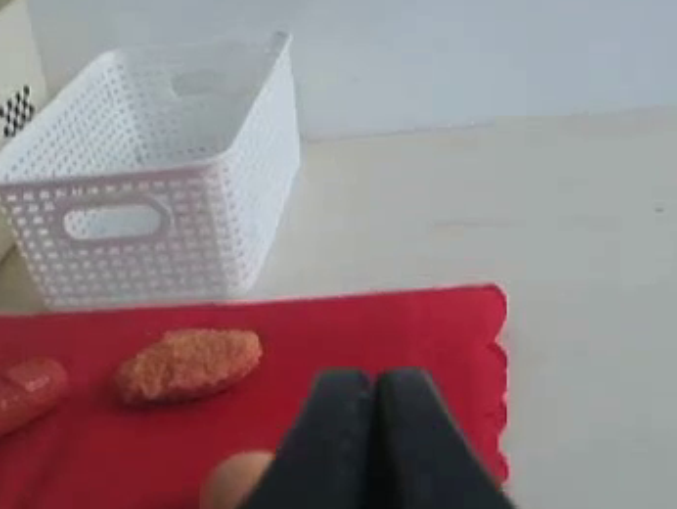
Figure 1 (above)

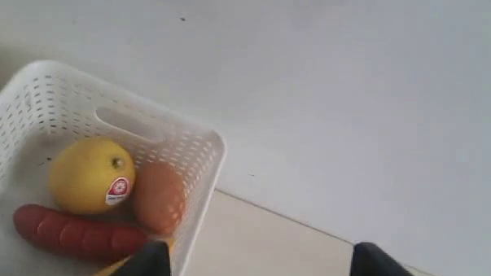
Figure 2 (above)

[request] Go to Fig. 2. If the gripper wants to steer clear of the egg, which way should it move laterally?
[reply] right
